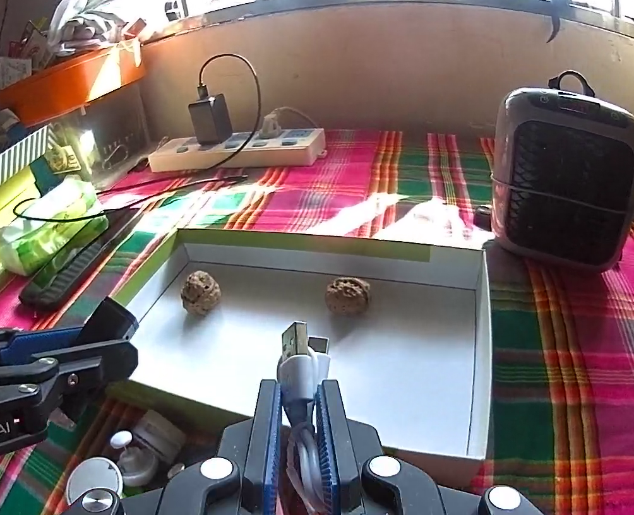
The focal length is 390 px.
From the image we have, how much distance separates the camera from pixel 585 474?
0.469 feet

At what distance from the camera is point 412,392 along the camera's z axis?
202 mm

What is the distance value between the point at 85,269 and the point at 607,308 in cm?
45.7

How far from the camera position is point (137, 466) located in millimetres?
163

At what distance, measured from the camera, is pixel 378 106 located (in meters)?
0.56

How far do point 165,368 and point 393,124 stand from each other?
48.6 cm

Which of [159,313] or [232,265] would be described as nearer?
[159,313]

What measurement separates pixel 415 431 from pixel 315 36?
0.55 meters

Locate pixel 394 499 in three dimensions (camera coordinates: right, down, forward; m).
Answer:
(0.016, 0.047, 0.064)

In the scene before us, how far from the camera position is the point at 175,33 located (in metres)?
0.58

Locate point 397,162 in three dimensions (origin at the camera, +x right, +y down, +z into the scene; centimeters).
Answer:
(9.8, -11.6, 45.6)

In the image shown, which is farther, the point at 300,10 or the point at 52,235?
the point at 300,10

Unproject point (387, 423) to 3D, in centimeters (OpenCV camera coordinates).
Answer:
(3.8, 8.7, 19.0)

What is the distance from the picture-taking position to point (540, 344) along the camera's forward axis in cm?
21.7

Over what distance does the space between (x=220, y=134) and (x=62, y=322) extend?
331 millimetres

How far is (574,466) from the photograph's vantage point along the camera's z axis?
148 millimetres

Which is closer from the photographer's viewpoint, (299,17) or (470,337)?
(470,337)

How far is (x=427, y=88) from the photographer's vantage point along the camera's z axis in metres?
0.53

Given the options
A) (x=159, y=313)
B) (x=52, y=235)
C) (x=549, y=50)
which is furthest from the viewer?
(x=549, y=50)

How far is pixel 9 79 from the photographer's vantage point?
45.5 centimetres

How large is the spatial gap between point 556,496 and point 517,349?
98mm

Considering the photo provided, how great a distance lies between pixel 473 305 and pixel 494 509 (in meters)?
0.20

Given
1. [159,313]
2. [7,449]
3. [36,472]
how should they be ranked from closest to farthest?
1. [7,449]
2. [36,472]
3. [159,313]
